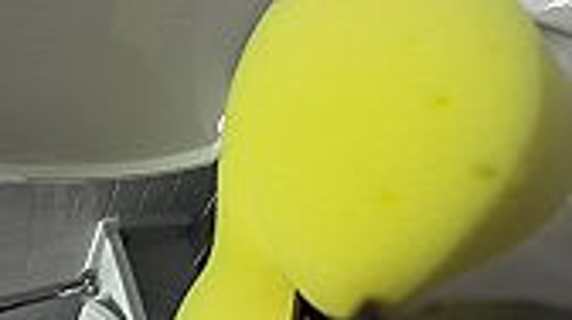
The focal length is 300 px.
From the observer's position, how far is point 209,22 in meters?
0.260

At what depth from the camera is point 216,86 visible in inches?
12.04

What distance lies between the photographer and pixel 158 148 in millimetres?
333

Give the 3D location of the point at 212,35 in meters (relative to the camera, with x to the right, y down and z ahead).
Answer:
(-0.059, -0.115, 0.269)

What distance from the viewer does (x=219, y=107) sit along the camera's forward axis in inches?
12.81

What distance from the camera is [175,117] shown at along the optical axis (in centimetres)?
31.4

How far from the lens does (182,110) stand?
312 mm

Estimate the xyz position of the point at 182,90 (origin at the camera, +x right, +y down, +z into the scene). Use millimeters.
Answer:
(-95, -72, 296)

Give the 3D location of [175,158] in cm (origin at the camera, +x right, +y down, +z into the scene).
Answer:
(-12.0, -0.5, 34.9)

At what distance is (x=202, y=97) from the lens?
30.9 cm

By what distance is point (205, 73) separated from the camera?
0.957 feet

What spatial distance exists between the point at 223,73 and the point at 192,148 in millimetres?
102

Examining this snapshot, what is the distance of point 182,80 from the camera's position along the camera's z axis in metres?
0.288
